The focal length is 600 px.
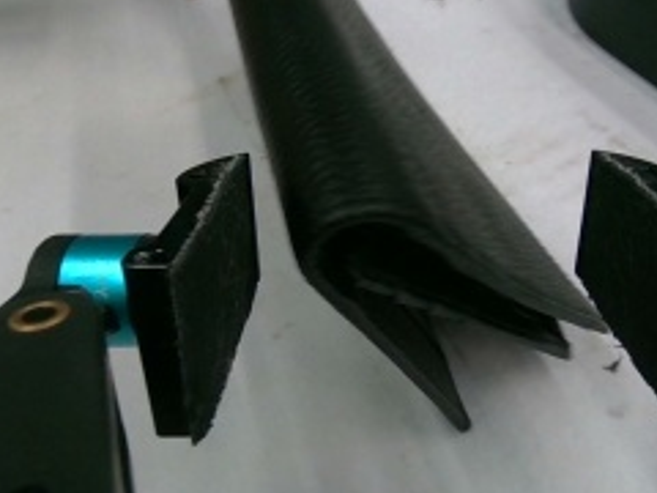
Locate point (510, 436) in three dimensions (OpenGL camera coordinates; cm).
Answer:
(4.6, -4.8, -14.7)

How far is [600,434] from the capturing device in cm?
14.4

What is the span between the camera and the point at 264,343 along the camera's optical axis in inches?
6.92

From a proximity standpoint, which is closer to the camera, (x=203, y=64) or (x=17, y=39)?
(x=203, y=64)

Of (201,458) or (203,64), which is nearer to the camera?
(201,458)

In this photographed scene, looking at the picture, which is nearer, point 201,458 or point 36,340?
point 36,340

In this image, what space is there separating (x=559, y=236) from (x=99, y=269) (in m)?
0.147

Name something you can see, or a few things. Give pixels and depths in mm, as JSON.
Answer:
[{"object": "pouch", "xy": [409, 217], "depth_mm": 84}]

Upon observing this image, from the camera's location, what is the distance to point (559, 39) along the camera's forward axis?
25.8cm

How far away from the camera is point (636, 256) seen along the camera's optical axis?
0.090 m

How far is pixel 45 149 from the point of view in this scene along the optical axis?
254 millimetres

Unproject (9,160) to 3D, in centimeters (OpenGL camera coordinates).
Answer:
(-13.0, 3.6, -25.2)

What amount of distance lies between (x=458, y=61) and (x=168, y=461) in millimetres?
195

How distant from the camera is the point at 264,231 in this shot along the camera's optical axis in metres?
0.205

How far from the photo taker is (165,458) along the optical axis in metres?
0.157

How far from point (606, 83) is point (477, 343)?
0.448 feet

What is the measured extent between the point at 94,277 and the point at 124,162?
0.170 meters

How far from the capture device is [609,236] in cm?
9.9
